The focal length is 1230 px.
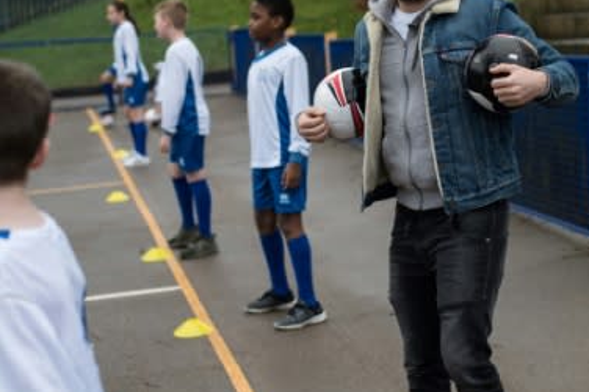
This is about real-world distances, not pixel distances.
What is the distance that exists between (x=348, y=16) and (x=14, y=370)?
924 inches

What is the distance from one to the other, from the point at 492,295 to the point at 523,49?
88 centimetres

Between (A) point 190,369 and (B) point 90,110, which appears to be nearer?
(A) point 190,369

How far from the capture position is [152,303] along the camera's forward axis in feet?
28.5

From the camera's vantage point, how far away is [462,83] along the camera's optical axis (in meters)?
4.27

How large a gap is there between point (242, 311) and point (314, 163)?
21.0 ft

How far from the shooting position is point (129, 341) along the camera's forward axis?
7.74m

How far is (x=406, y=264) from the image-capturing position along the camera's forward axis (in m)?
4.47

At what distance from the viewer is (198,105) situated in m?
9.78

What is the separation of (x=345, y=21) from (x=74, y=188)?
40.6 feet

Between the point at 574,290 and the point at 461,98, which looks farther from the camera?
the point at 574,290

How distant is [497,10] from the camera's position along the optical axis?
14.3ft

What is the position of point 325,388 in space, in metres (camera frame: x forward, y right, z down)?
(6.49, 0.16, 1.01)

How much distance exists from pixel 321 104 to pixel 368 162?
376 mm

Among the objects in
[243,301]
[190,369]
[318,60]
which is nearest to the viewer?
[190,369]

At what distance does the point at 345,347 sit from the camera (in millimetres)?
7267

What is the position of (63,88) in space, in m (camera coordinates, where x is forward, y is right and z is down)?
(25.73, -4.79, -2.23)

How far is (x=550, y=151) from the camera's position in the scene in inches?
398

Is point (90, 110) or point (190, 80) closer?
point (190, 80)

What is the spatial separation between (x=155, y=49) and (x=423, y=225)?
22.9 m

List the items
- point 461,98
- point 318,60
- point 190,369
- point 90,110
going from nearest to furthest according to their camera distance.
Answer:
point 461,98
point 190,369
point 318,60
point 90,110

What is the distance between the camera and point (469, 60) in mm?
4191

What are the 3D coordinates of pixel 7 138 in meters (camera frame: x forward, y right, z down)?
(2.83, -0.66, -0.13)
